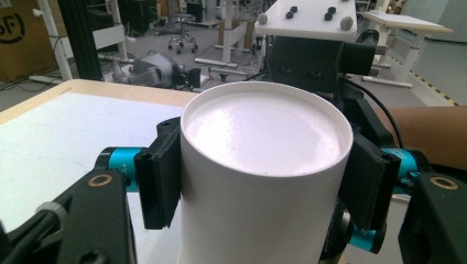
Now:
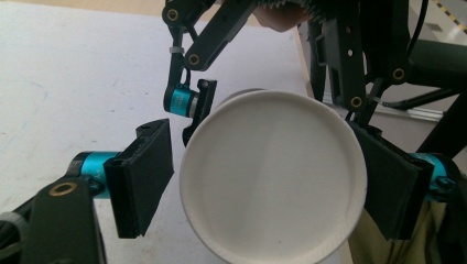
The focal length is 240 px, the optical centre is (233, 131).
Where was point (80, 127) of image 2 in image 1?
hidden
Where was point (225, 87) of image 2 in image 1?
hidden
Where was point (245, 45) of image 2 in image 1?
hidden
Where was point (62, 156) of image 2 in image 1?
hidden
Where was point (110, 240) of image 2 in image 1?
out of view
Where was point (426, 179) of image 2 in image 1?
on the gripper
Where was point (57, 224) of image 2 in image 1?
on the gripper
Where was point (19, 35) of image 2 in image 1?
[74, 120]
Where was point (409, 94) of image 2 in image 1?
hidden
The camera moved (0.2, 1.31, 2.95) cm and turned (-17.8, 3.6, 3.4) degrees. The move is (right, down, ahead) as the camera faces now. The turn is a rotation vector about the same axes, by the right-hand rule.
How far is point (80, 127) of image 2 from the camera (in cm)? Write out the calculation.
Same point in image 1: hidden, so can't triangulate
Estimated depth ≈ 24.2 cm
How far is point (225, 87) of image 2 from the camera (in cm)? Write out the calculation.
Same point in image 1: hidden, so can't triangulate
Estimated depth ≈ 29.8 cm
